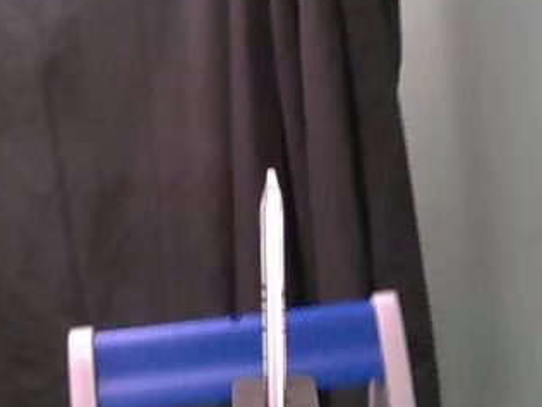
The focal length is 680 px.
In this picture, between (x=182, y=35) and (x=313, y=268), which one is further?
(x=182, y=35)

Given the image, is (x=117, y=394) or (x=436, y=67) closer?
(x=117, y=394)

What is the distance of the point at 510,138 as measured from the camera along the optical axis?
1.104 metres

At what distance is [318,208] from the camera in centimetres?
96.8

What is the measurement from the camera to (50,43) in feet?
4.089

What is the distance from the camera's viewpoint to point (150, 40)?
1.236m

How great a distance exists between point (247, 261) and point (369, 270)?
0.776ft

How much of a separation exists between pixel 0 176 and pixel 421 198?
2.820ft

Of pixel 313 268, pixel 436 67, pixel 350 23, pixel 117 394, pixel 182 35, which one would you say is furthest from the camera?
pixel 436 67

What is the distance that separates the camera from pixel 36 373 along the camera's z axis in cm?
133.2

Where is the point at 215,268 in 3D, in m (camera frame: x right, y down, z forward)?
(-0.100, 0.114, 1.210)

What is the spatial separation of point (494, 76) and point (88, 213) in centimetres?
77.2

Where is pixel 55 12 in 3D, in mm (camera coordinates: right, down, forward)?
(-408, -361, 1237)

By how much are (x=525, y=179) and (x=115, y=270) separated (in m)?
0.747

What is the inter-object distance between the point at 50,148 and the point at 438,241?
0.795 metres

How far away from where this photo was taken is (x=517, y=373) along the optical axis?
47.20 inches

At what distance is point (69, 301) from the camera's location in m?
1.307

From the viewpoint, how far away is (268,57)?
1092 millimetres

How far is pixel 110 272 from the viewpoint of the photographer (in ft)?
4.250

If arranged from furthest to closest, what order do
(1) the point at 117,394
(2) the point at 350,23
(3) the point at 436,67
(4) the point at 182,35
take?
1. (3) the point at 436,67
2. (4) the point at 182,35
3. (2) the point at 350,23
4. (1) the point at 117,394

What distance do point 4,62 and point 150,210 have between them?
0.403 meters

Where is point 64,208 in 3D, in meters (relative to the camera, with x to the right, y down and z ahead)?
(-0.399, 0.009, 1.287)

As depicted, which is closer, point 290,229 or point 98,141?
point 290,229
